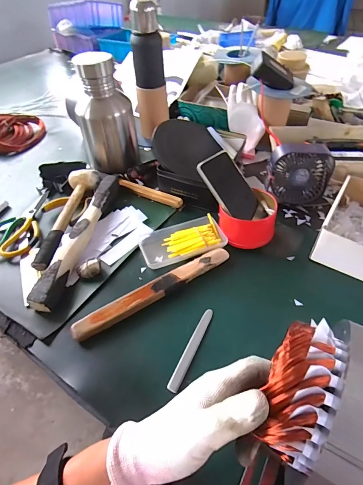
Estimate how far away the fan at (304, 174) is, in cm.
60.1
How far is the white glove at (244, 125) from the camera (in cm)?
77.0
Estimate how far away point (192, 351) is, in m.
0.42
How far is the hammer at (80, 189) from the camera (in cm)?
58.3
